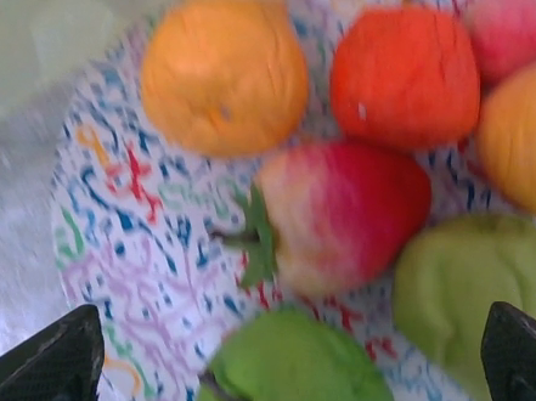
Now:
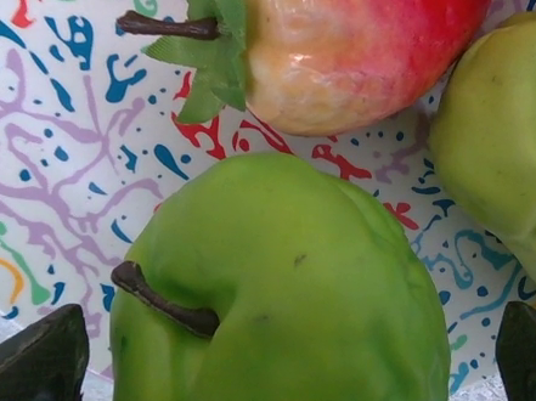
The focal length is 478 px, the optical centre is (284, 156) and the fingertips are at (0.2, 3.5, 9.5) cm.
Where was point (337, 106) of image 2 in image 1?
[322, 283]
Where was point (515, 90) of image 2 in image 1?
[421, 278]
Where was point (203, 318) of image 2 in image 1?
out of view
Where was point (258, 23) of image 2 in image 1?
[279, 240]
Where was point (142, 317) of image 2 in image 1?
out of view
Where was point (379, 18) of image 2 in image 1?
[341, 241]
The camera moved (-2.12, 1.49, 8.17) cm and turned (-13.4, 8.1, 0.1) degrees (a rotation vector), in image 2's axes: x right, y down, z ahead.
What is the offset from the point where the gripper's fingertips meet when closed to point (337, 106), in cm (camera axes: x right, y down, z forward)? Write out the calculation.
Match in image 1: (322, 283)
Lens distortion: small
Corrected for the turn = (322, 283) rotated by (13.4, -8.1, -0.1) degrees = (254, 168)
Disparity in x = 254 - 337 = -83 px
Pixels from centre = 254 - 284 = -30 px
Depth = (focal length * move right - pixels from centre * move ahead) / disparity = (478 * (-2.12) - (-30) * 8.17) / (-83) = (-1013.36 - (-245.1)) / (-83) = -768.26 / (-83) = 9.3 cm
Right of the camera = (x - centre x) * depth / focal length = (337 - 284) * 9.3 / 478 = 1.0 cm
Down from the camera = (y - centre y) * depth / focal length = (106 - 156) * 9.3 / 478 = -1.0 cm
Offset = (right, down, depth) - fingertips = (1.0, -1.0, 9.3) - (0.2, 3.5, 9.5) = (0.8, -4.5, -0.2) cm
Between the fingers? no
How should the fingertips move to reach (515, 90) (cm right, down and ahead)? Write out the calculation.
Match in image 1: (421, 278)
Lens distortion: small
Corrected for the turn = (421, 278) rotated by (13.4, -8.1, -0.1) degrees = (347, 162)
Disparity in x = 347 - 515 = -168 px
Pixels from centre = 347 - 284 = 63 px
Depth = (focal length * move right - pixels from centre * move ahead) / disparity = (478 * (-2.12) - 63 * 8.17) / (-168) = (-1013.36 - 514.71) / (-168) = -1528.07 / (-168) = 9.1 cm
Right of the camera = (x - centre x) * depth / focal length = (515 - 284) * 9.1 / 478 = 4.4 cm
Down from the camera = (y - centre y) * depth / focal length = (90 - 156) * 9.1 / 478 = -1.3 cm
Offset = (right, down, depth) - fingertips = (4.4, -1.3, 9.1) - (0.2, 3.5, 9.5) = (4.2, -4.8, -0.4) cm
Between the fingers? no
